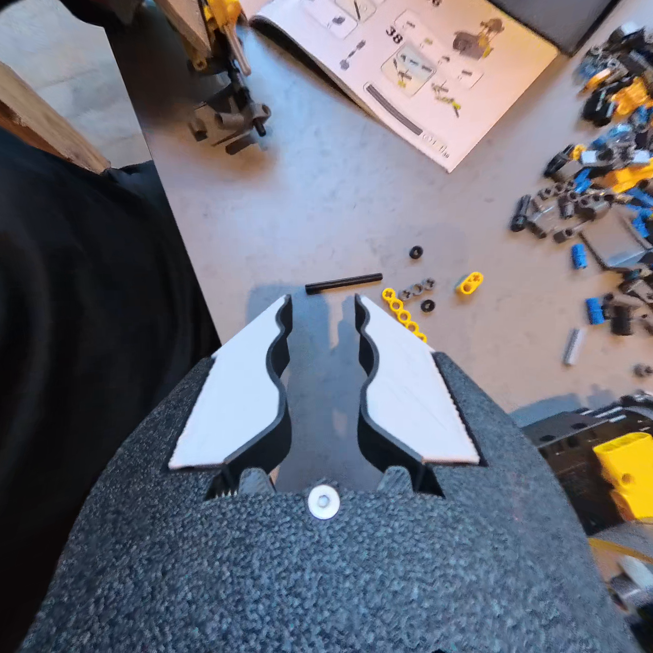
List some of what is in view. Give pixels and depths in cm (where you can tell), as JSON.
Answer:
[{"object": "yellow five-hole beam", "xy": [402, 314]}, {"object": "yellow two-hole beam", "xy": [469, 282], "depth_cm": 16.1}, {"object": "small grey connector", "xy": [417, 289], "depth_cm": 16.8}, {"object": "black axle", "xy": [343, 282], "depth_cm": 16.5}]

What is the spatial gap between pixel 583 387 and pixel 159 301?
0.259m

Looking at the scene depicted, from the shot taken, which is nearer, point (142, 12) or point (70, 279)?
point (70, 279)

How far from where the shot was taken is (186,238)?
0.572 ft

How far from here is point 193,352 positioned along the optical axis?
7.20 inches

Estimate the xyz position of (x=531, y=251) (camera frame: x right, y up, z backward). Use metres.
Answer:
(0.128, 0.047, -0.171)

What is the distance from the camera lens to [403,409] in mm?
75

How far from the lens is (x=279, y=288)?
6.65 inches

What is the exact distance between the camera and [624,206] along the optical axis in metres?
0.169

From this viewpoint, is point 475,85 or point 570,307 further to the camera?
point 475,85

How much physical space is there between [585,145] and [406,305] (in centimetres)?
16.5

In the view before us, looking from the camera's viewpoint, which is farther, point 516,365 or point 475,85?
point 475,85

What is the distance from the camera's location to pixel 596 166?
172 mm

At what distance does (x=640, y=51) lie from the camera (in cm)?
18.8

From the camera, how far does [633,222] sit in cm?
16.9

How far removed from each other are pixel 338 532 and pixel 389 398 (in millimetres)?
38

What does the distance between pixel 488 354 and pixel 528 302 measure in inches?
1.63

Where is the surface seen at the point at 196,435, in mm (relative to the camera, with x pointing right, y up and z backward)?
(-32, -27, -68)
